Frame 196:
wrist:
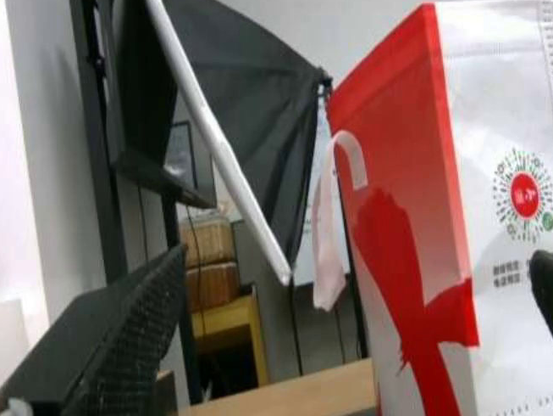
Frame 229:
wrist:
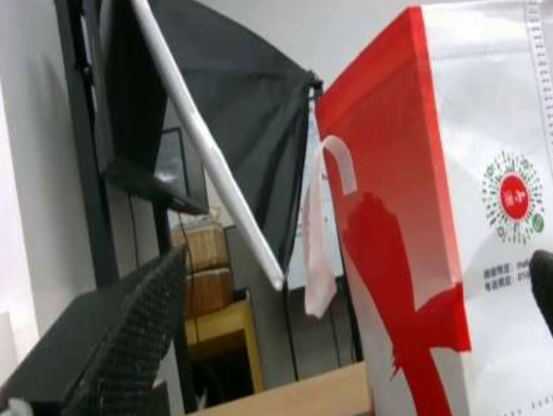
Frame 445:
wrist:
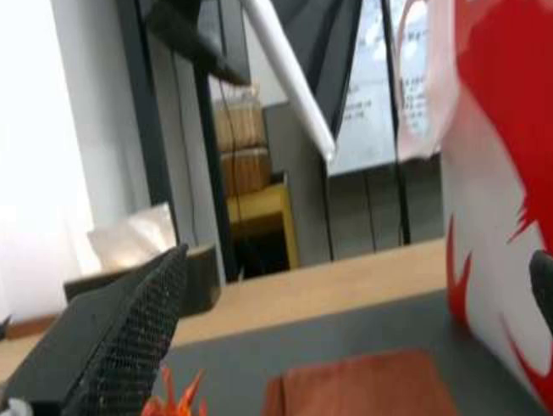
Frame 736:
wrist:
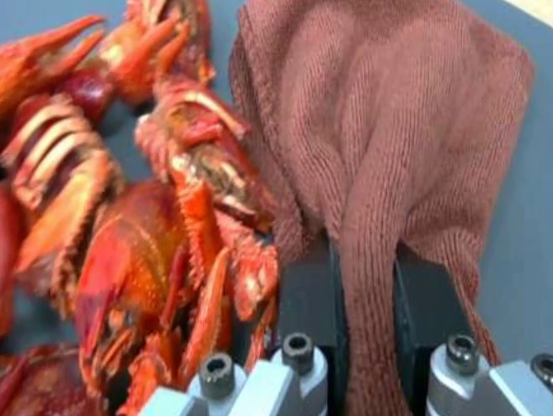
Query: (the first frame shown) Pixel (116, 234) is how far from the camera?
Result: Looks like 106.4 centimeters.
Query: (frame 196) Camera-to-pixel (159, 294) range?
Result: Its depth is about 10.2 centimeters.
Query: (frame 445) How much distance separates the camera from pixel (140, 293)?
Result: It's 9.8 centimeters away.
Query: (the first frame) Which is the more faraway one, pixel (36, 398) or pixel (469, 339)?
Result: My answer is pixel (469, 339).
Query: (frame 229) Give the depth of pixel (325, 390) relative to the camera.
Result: The camera is 85.2 centimeters from pixel (325, 390).
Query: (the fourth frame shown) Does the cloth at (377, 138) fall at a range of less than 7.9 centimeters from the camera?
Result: No
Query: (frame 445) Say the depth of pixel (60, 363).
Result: Roughly 7.9 centimeters.
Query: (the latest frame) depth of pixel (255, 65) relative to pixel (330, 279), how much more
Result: 6.3 centimeters.
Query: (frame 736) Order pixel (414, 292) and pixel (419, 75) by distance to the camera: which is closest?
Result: Pixel (414, 292) is closer.
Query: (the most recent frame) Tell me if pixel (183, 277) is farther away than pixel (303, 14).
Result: No
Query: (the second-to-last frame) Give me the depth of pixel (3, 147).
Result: Its depth is about 97.3 centimeters.
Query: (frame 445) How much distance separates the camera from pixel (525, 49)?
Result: Pixel (525, 49) sits about 25.2 centimeters away.
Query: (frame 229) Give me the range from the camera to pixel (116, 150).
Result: 96.7 centimeters, roughly.
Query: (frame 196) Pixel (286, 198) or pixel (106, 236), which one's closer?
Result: The closer one is pixel (106, 236).
